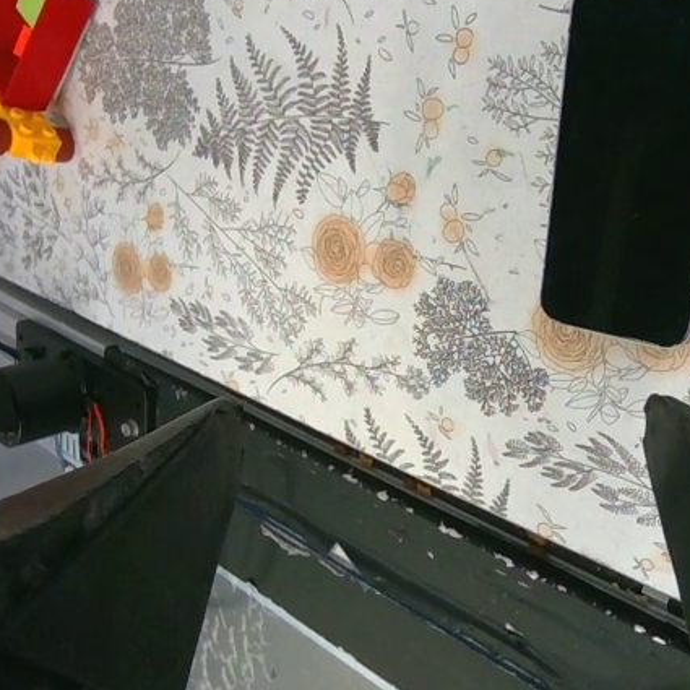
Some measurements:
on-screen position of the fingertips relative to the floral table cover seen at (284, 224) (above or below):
below
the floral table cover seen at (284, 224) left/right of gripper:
left
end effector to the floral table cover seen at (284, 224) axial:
23.2 cm
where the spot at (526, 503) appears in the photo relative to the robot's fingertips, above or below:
below
